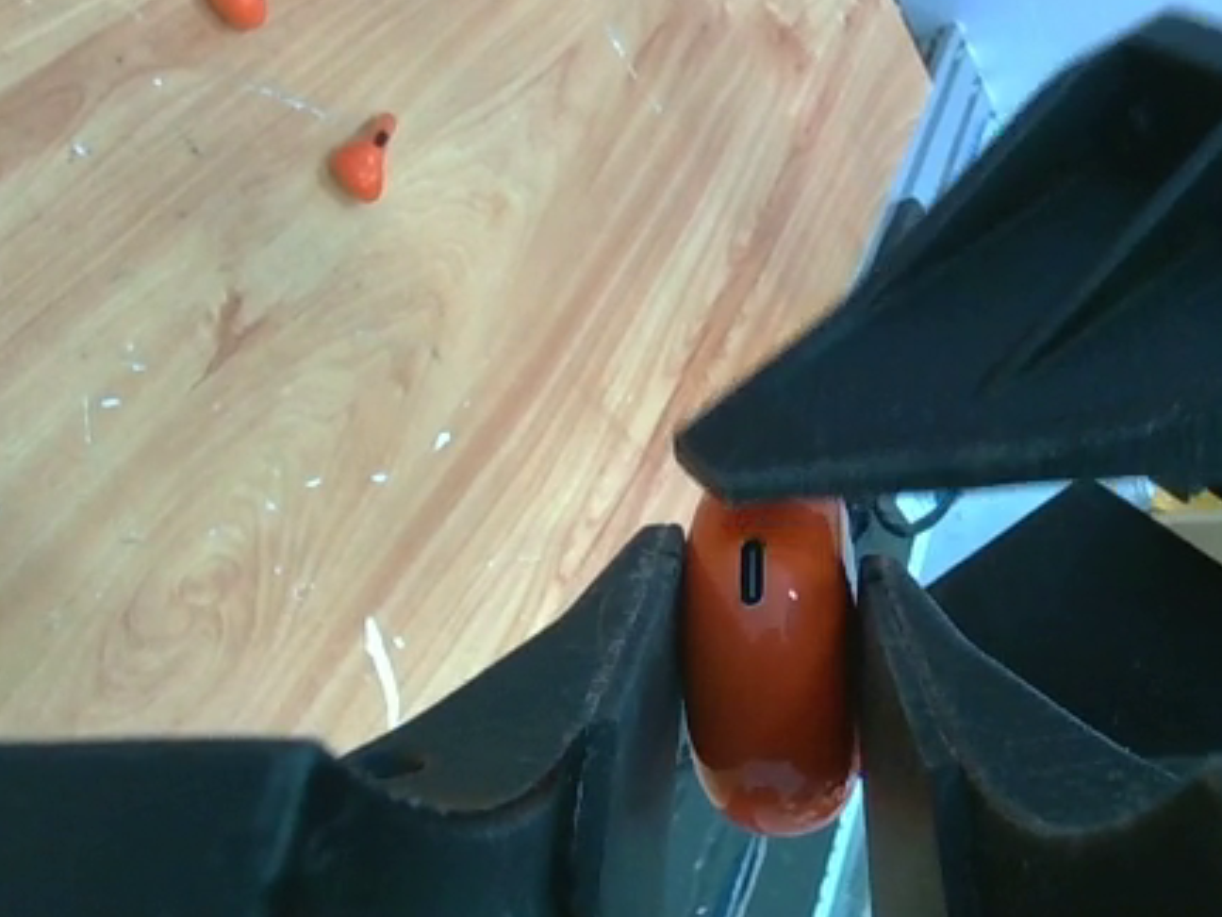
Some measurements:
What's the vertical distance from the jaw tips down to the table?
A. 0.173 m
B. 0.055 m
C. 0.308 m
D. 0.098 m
A
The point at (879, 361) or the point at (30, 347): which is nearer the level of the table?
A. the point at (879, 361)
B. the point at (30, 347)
B
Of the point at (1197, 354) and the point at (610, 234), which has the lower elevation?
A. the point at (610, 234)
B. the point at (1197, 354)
A
